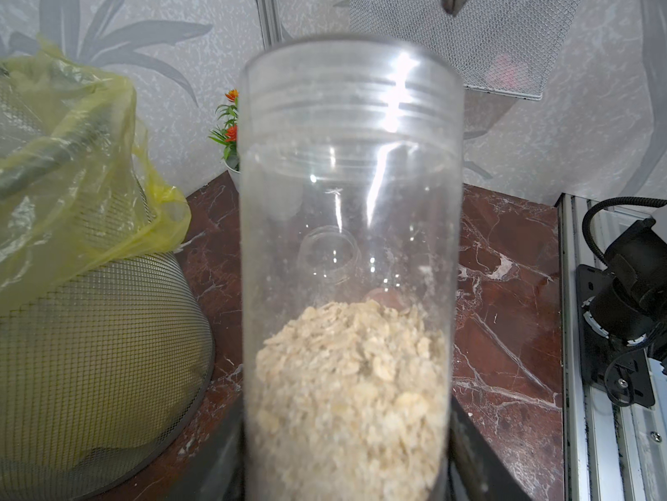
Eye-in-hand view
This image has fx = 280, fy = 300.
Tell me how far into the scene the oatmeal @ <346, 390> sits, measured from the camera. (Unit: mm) I'd say 59 mm.
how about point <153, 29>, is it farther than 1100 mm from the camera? no
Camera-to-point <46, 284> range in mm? Close to 152 mm.
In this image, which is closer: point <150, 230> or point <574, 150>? Point <150, 230> is closer to the camera.
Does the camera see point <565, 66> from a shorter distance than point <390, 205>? no
